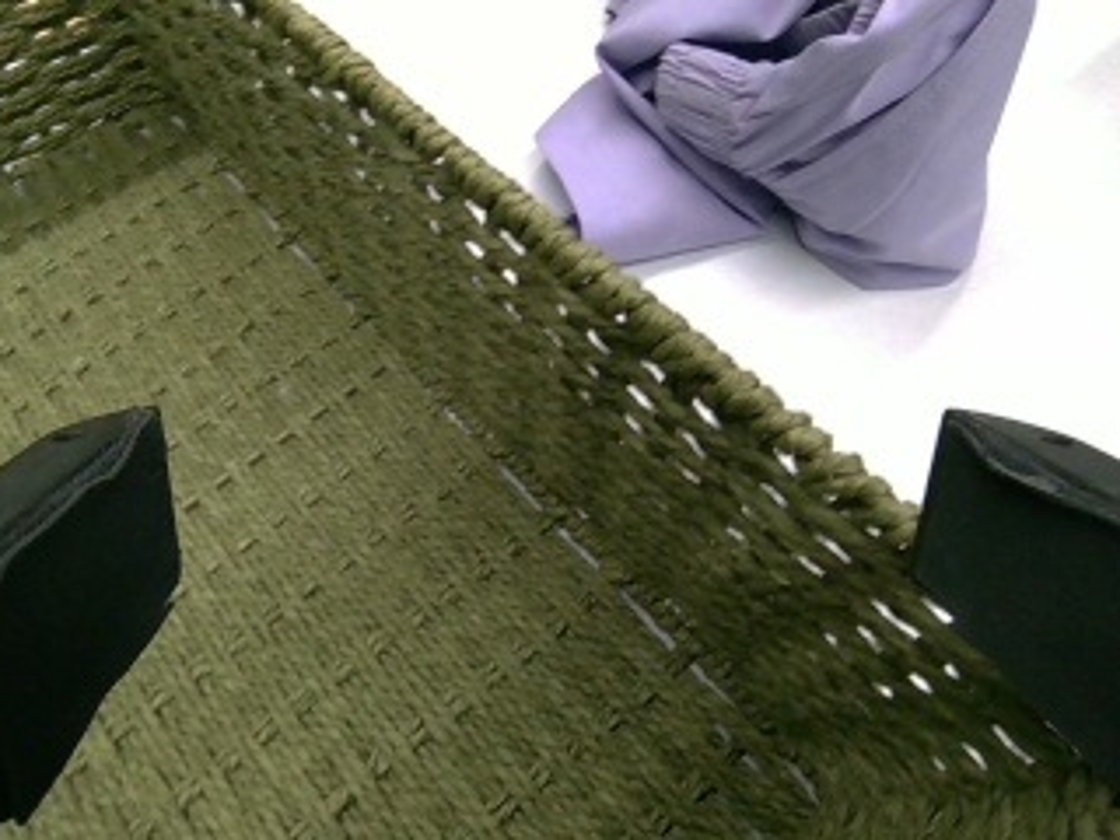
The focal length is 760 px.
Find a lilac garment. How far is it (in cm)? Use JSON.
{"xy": [810, 106], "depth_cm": 21.1}
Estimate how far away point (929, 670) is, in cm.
12.6
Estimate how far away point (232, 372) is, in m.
0.265
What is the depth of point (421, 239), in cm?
18.9
